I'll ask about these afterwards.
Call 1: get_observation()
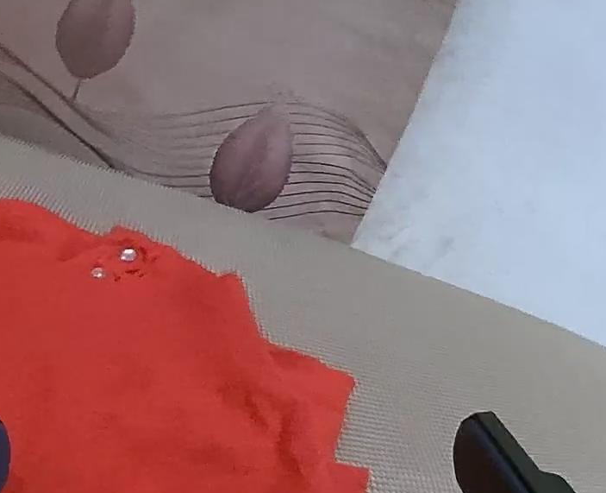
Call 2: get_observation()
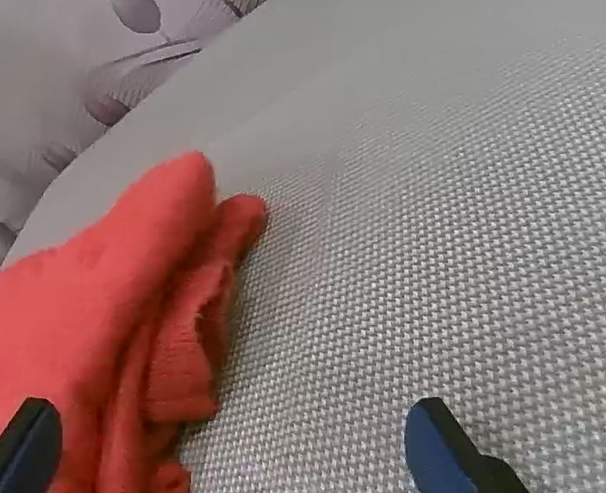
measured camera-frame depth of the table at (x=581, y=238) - 5.1 inches
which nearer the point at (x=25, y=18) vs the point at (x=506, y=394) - the point at (x=506, y=394)
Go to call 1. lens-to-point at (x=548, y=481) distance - 3.2 inches
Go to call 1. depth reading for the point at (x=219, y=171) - 15.2 inches
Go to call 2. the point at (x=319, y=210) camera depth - 8.6 inches
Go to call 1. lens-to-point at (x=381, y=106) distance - 14.5 inches
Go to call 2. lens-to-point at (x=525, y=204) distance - 5.9 inches
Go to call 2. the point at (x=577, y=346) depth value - 4.4 inches
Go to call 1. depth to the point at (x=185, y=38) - 12.9 inches
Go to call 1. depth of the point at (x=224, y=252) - 12.7 inches
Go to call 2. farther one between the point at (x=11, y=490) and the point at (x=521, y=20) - the point at (x=521, y=20)
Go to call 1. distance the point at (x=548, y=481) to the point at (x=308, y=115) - 12.6 inches
